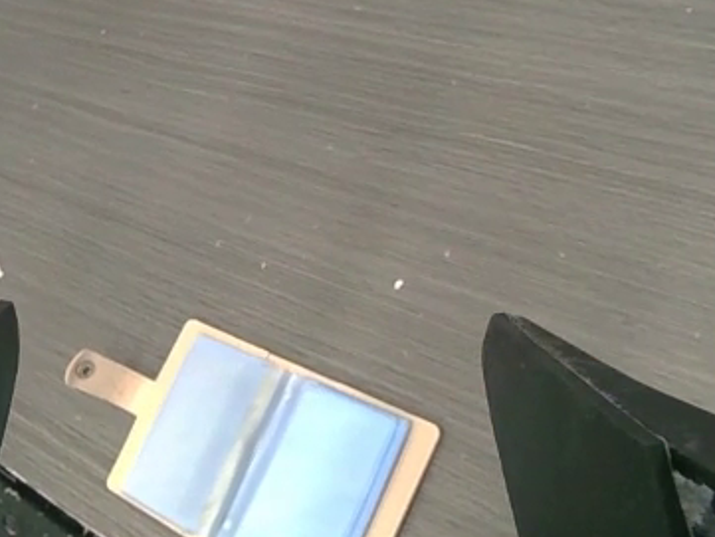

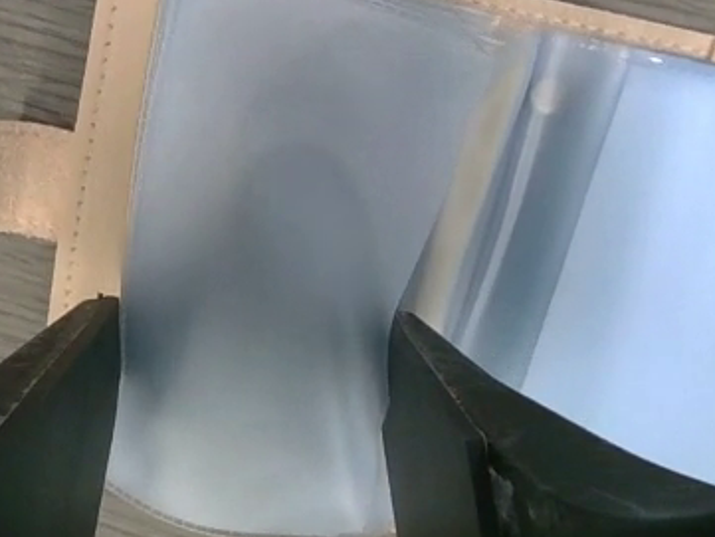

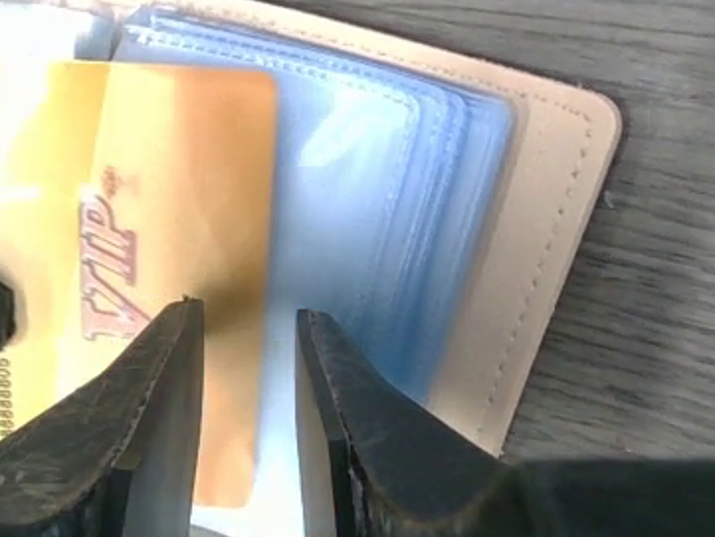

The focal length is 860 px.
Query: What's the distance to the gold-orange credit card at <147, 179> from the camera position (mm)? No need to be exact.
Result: 141 mm
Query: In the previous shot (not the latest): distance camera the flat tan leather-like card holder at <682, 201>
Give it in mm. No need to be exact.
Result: 147 mm
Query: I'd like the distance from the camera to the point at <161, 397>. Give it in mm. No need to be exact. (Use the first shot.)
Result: 469 mm
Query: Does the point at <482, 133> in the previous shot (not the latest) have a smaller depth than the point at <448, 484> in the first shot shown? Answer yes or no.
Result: Yes
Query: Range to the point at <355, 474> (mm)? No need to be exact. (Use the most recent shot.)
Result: 81 mm
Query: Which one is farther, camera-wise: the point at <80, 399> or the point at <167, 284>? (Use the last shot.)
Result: The point at <167, 284>
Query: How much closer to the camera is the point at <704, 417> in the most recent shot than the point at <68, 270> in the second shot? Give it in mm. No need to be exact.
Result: 26 mm
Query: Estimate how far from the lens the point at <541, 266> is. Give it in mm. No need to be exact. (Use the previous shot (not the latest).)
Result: 149 mm
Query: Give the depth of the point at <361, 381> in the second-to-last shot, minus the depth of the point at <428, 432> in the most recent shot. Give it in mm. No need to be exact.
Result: 52 mm
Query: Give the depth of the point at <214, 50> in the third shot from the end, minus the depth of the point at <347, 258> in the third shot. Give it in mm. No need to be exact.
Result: 405 mm
